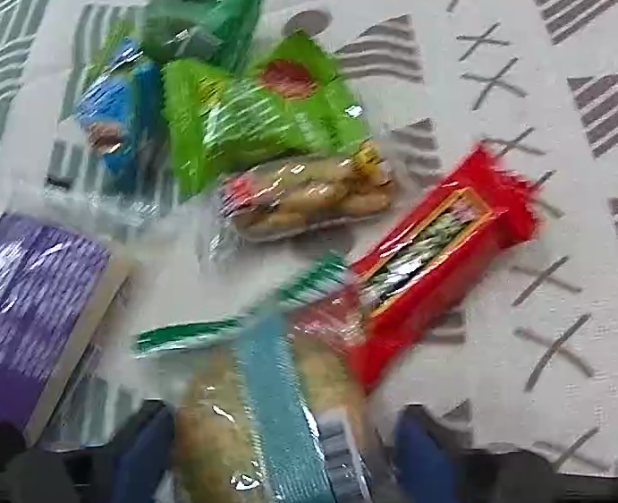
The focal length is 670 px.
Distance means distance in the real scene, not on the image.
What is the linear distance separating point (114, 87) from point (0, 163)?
7.0 centimetres

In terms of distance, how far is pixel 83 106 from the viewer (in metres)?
0.218

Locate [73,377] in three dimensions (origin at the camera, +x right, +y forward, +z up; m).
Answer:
(-0.069, 0.187, -0.037)

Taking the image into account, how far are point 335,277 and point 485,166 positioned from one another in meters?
0.047

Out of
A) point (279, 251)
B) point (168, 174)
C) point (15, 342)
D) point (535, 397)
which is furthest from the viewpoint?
point (168, 174)

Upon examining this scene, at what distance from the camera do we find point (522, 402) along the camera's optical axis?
0.489 feet

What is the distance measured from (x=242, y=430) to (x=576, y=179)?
11.2cm

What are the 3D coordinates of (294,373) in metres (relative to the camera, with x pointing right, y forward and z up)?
(-0.003, 0.131, -0.024)

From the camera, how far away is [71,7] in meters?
0.288

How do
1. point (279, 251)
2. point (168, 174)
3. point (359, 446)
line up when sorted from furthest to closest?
1. point (168, 174)
2. point (279, 251)
3. point (359, 446)

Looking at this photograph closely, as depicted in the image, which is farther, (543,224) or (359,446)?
(543,224)

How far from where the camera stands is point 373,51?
0.718ft

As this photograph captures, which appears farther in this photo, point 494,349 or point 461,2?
point 461,2

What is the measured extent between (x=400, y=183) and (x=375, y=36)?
0.063 metres

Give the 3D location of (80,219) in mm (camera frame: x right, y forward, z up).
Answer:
(-78, 218, 11)

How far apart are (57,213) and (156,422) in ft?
0.421

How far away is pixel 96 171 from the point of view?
228 millimetres

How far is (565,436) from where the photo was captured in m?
0.142

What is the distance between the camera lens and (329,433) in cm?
12.2

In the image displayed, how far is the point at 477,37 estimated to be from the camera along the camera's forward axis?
0.209 meters

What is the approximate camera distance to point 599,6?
0.646ft

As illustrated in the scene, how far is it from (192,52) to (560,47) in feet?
0.390

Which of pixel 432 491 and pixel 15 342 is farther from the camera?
pixel 15 342
